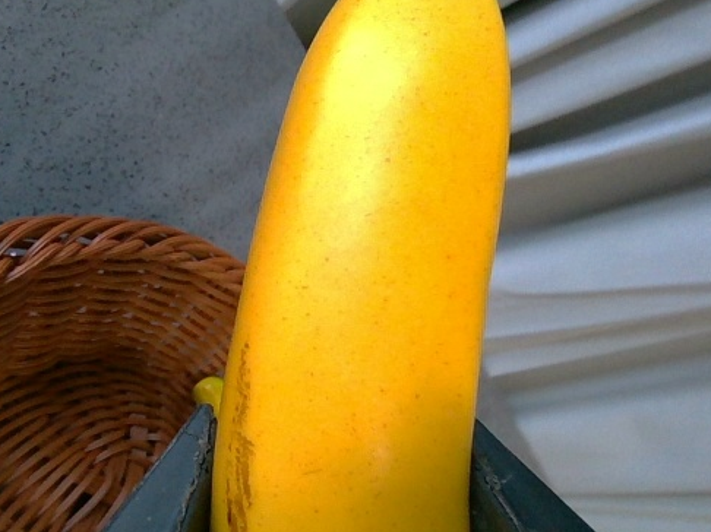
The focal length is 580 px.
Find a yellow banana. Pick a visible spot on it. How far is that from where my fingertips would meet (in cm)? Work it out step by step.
Where the fingertips would meet: pixel (329, 421), depth ≈ 10.0 cm
Yellow banana: pixel (379, 300), depth ≈ 7.3 cm
Forward = object depth − fingertip depth = 7.3 − 10.0 = -2.7 cm
Right of the fingertips ≈ 0.4 cm
Down from the fingertips ≈ -2.1 cm
Straight-line distance = √(forward² + right² + down²) = √((-2.7)² + 0.4² + (-2.1)²) = 3.4 cm
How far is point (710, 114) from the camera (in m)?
0.360
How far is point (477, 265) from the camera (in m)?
0.080
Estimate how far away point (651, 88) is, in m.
0.364
